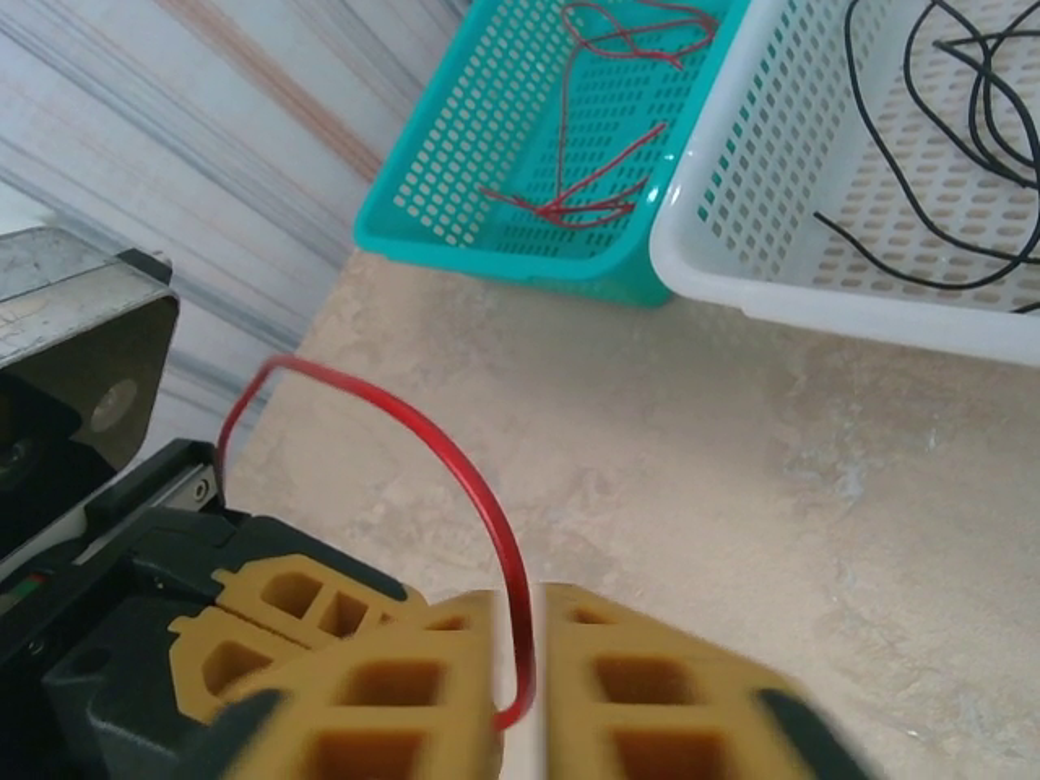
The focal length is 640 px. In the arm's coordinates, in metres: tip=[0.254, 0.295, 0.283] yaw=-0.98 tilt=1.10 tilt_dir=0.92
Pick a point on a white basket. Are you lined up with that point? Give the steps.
White basket: pixel (782, 150)
Going straight down, the gripper lands at: (533, 620)
Gap right in the picture ≈ 0.045 m
Gap up in the picture ≈ 0.282 m
Picture right, in the arm's axes = (cos(yaw), sin(yaw)) = (cos(-0.98), sin(-0.98)) = (0.557, -0.830)
Picture up, in the arm's axes = (-sin(yaw), cos(yaw)) = (0.830, 0.557)
Move = gap right × picture right + gap up × picture up = 0.045 × (0.557, -0.830) + 0.282 × (0.830, 0.557) = (0.259, 0.120) m
Target = tip + move = (0.254, 0.295) + (0.259, 0.120) = (0.513, 0.415) m
Length of the move = √(0.259² + 0.120²) = 0.285 m
Lined up (within 0.02 m)? 0.285 ≥ 0.02, so no
